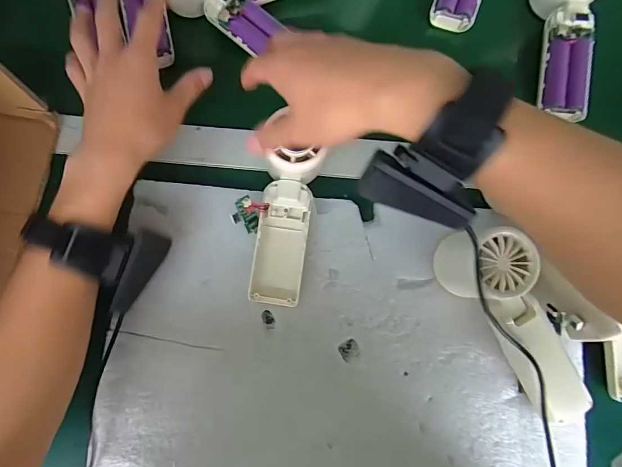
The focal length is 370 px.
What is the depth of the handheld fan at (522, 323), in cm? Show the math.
Edge pixels: (452, 232), (589, 410)
True size ≈ 17.7 cm
Size in pixels = √((589 − 452)² + (410 − 232)²) = 225 px
Distance from the camera = focal length × true size ÷ size in pixels = 370 × 17.7 ÷ 225 = 29.1 cm
